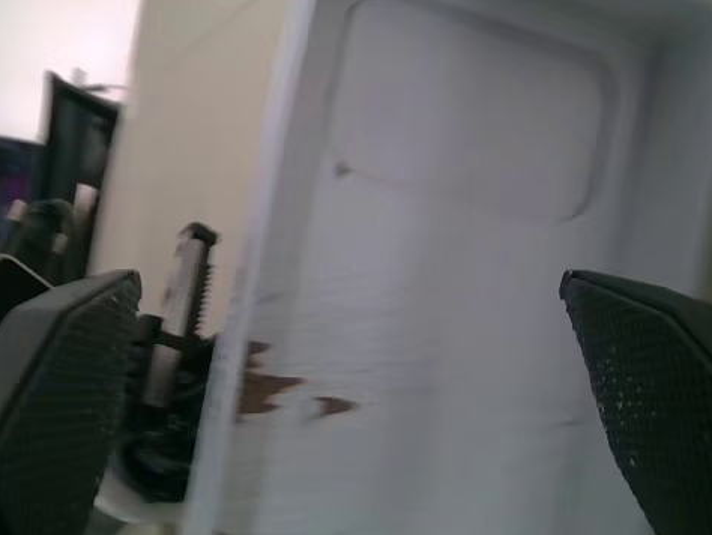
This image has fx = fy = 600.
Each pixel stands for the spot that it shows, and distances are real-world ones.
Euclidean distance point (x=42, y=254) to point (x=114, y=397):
13 cm.
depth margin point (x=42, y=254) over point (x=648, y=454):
10 cm.
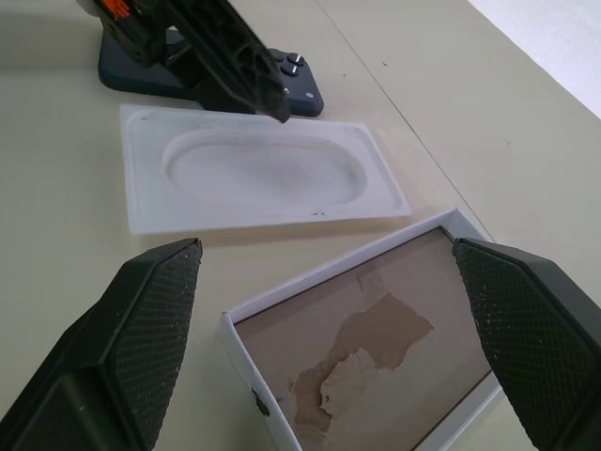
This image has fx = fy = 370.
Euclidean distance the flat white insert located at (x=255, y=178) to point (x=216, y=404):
14 cm.
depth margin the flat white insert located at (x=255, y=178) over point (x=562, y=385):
18 cm.
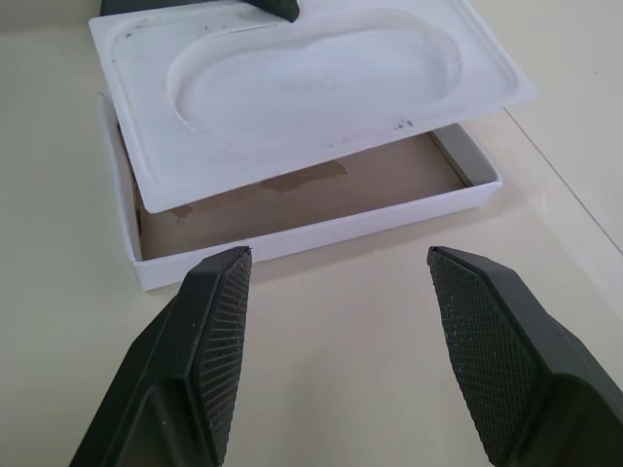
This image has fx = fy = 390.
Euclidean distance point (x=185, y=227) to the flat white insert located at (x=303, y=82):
8 cm.
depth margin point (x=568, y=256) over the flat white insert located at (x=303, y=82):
3 cm.
